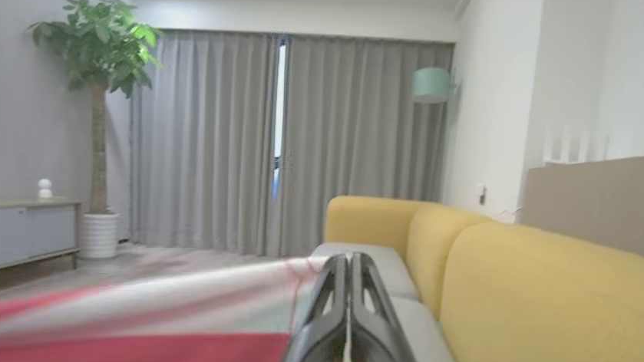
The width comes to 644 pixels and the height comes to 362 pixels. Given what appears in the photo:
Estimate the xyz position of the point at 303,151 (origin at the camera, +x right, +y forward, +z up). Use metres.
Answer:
(-0.163, 3.538, 0.259)

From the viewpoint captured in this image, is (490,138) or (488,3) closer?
(490,138)

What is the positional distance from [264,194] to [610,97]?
2740 millimetres

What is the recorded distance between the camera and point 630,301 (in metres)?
0.43

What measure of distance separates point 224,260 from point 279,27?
6.804ft

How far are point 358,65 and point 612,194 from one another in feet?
9.20

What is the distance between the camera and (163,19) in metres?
3.66

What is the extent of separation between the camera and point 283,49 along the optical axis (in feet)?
11.78

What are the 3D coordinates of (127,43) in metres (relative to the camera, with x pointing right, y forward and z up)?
(-1.405, 2.966, 0.984)

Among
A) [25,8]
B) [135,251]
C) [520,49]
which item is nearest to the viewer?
[520,49]

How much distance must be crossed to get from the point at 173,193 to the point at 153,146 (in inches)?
18.47

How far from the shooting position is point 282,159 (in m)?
3.56

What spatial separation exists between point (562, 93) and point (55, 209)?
287.5 cm

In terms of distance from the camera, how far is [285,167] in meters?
3.55

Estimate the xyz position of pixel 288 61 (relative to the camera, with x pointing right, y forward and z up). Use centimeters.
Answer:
(-28.6, 357.7, 104.7)

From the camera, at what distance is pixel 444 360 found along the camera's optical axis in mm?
868

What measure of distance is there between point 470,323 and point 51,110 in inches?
124.38

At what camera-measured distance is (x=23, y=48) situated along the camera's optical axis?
104.71 inches

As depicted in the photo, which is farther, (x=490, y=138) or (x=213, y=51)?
(x=213, y=51)

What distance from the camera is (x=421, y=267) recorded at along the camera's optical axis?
168.5cm

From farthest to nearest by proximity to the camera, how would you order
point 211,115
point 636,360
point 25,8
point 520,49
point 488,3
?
point 211,115
point 25,8
point 488,3
point 520,49
point 636,360

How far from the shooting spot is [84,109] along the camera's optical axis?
3.20 m
